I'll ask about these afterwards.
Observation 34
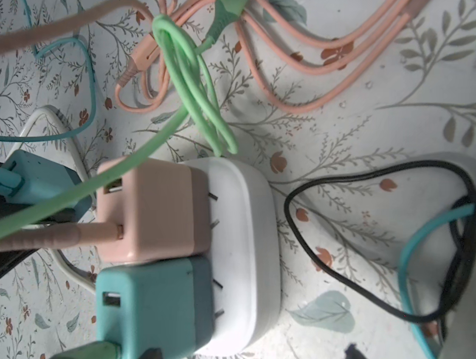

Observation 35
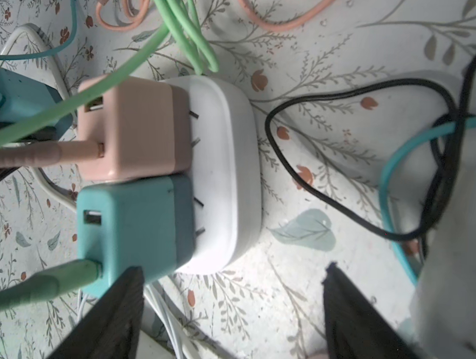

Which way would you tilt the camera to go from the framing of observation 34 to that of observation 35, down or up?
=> down
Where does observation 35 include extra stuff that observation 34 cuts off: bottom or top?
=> bottom
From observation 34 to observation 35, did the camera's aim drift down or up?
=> down
